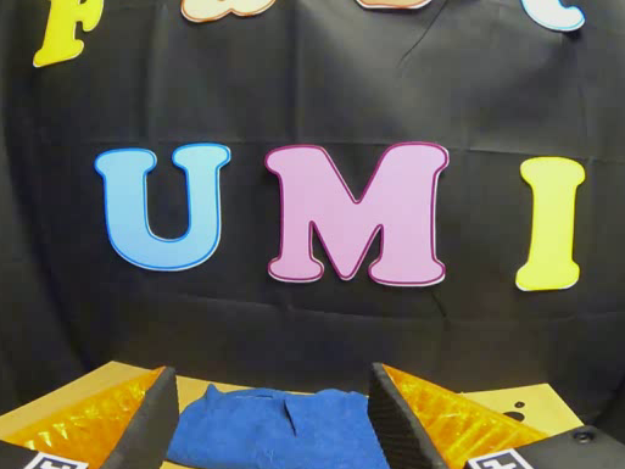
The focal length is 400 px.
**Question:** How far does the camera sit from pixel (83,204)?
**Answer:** 84.0 cm

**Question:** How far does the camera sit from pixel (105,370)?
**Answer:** 86.5 cm

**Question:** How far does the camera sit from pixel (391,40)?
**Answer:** 75.5 cm

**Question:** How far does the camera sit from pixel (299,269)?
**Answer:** 80.2 cm

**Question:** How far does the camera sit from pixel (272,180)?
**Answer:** 79.6 cm

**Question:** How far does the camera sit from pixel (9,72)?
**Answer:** 82.5 cm

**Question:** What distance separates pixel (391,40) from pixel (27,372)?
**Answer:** 138.8 cm

